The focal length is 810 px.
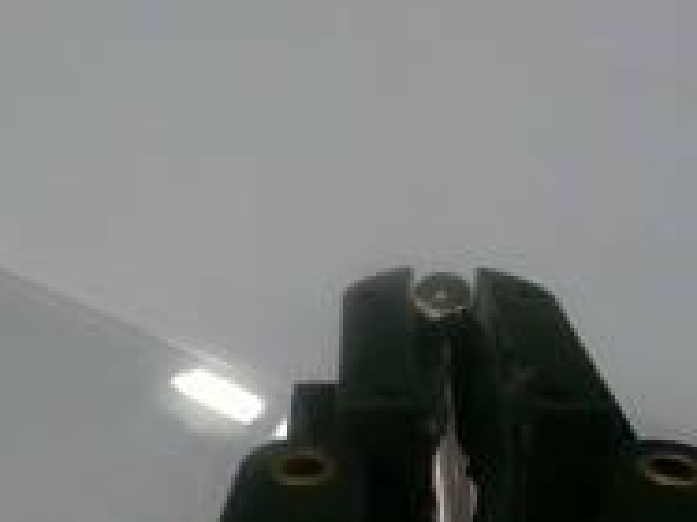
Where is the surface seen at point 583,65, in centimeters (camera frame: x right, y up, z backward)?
(6.3, 5.2, -21.8)

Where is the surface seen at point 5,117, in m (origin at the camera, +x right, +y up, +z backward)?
(-0.103, 0.043, -0.247)

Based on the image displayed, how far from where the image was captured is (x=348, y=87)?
0.228 m

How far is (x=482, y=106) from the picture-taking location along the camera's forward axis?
0.697 feet

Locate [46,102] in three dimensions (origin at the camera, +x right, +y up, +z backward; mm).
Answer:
(-91, 48, -248)

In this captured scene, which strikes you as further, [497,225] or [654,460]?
[497,225]

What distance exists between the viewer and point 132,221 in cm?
20.3

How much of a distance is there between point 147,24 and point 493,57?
0.386ft

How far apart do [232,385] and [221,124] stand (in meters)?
0.089

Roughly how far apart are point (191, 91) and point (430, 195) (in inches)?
3.44

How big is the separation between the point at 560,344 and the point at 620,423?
0.46 inches

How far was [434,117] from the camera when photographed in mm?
213

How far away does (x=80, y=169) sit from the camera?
0.222m

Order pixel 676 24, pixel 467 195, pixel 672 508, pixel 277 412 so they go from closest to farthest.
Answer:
pixel 672 508
pixel 277 412
pixel 467 195
pixel 676 24

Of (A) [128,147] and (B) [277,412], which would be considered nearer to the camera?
(B) [277,412]

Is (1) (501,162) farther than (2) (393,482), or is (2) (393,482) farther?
(1) (501,162)

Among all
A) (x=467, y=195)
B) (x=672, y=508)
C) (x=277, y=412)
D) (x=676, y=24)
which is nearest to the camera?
(x=672, y=508)

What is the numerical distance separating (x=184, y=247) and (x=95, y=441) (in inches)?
2.10

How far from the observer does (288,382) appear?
0.162 m

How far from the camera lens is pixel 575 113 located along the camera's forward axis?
0.205m

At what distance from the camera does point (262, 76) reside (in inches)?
9.41

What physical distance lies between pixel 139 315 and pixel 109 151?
0.065 metres

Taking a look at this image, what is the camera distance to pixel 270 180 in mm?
205
